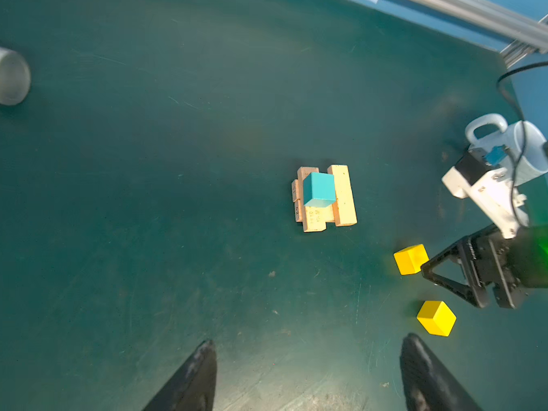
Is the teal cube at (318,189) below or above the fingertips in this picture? above
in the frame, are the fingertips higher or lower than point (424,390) higher
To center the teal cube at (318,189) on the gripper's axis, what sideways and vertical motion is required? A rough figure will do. right 0.01 metres, then down 0.05 metres
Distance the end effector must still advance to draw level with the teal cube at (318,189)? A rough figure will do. roughly 0.21 metres
